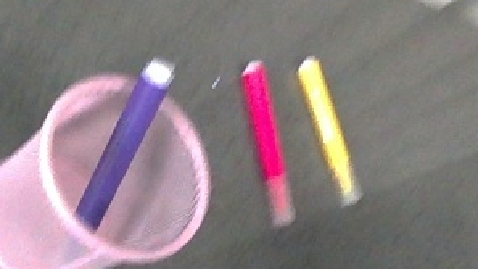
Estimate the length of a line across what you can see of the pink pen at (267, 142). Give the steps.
Real span ≈ 14.2 cm
Edges: (251, 63), (284, 224)
Apparent span = √((284 - 251)² + (224 - 63)²) = 164 px
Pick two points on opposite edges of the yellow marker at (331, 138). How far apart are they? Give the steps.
Real span ≈ 14.1 cm
Edges: (305, 60), (352, 202)
Apparent span = √((352 - 305)² + (202 - 60)²) = 150 px
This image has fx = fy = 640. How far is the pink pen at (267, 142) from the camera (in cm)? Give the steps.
Depth = focal length · real span / apparent span = 640 · 14.2 / 164 = 55.4 cm
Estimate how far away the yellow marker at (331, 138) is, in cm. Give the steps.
Depth = focal length · real span / apparent span = 640 · 14.1 / 150 = 60.2 cm
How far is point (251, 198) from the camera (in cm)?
49.4
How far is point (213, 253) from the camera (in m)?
0.45
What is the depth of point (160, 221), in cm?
31.6
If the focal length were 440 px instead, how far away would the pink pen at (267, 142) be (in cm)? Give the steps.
Depth = focal length · real span / apparent span = 440 · 14.2 / 164 = 38.1 cm
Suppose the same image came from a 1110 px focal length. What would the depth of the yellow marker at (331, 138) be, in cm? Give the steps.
Depth = focal length · real span / apparent span = 1110 · 14.1 / 150 = 104.3 cm
